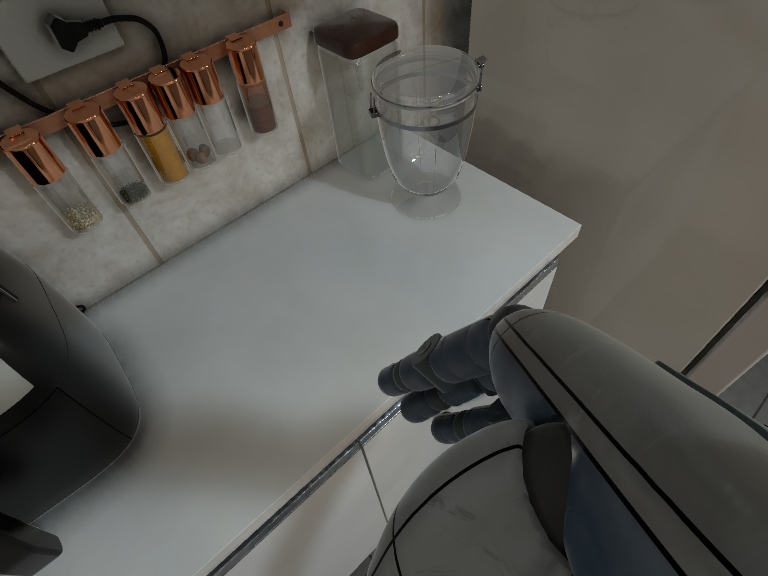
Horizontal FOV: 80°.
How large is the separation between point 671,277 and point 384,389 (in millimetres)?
871

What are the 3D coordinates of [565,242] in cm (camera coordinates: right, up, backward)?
(32.1, 8.0, -81.1)

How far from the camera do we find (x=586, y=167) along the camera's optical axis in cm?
87.2

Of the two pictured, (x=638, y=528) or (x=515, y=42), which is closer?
(x=638, y=528)

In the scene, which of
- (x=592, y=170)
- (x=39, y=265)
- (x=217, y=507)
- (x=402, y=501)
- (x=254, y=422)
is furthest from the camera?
(x=592, y=170)

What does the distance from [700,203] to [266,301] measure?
73.2 cm

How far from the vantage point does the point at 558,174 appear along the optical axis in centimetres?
93.1

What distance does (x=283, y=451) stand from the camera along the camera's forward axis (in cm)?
61.2

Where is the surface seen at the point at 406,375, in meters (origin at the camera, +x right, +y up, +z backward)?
(0.009, -0.034, -0.177)

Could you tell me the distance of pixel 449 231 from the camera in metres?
0.835

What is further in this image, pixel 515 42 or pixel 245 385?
pixel 515 42

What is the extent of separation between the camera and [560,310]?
3.866 ft

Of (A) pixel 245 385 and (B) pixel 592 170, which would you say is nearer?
(A) pixel 245 385

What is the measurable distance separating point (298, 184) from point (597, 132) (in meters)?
0.575

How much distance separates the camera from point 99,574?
0.539 m

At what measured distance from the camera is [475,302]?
0.735m

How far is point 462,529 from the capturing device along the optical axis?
0.247 feet

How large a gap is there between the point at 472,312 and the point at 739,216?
0.441 m

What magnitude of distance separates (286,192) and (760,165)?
31.04 inches

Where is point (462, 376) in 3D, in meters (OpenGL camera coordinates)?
(0.026, -0.029, -0.152)

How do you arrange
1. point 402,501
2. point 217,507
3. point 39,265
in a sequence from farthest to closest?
point 39,265 → point 217,507 → point 402,501

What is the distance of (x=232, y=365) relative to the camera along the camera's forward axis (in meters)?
0.698

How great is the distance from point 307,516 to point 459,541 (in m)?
0.735
